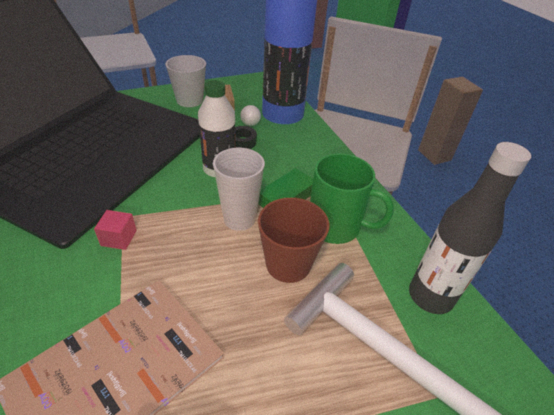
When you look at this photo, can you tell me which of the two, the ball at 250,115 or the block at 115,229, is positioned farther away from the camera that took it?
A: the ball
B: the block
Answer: A: the ball
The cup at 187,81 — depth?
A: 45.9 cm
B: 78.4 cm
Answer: B: 78.4 cm
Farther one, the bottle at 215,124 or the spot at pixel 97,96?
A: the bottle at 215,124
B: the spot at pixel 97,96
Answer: B: the spot at pixel 97,96
